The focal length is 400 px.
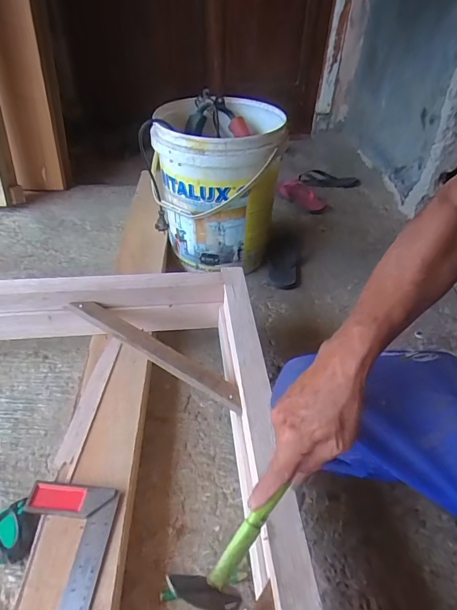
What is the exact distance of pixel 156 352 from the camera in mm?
668

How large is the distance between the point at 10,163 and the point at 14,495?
0.986 metres

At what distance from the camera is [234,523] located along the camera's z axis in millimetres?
621

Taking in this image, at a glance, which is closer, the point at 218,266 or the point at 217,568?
the point at 217,568

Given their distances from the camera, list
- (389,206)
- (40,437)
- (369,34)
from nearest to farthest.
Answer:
(40,437) < (389,206) < (369,34)

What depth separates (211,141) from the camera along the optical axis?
2.603 ft

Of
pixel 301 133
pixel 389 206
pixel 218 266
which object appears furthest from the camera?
pixel 301 133

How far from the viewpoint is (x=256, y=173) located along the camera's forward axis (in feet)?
2.823

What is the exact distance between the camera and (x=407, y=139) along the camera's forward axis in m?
1.262

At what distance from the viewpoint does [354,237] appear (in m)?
1.225

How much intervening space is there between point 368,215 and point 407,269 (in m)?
0.991

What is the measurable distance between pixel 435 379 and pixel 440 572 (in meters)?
0.315

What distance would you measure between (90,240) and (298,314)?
2.071ft

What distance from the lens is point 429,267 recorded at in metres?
0.392

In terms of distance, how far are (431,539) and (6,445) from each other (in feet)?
2.299

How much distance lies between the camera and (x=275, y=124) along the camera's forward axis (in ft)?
3.395

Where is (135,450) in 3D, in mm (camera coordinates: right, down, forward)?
(-147, 229, 628)

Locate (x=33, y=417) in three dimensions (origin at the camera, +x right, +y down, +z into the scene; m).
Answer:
(-0.354, 0.205, 0.728)

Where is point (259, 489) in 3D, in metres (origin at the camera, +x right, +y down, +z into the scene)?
(0.030, 0.178, 0.386)

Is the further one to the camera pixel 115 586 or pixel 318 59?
pixel 318 59

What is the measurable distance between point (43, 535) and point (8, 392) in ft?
1.047

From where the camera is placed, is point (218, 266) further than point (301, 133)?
No

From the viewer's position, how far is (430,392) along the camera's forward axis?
1.516ft
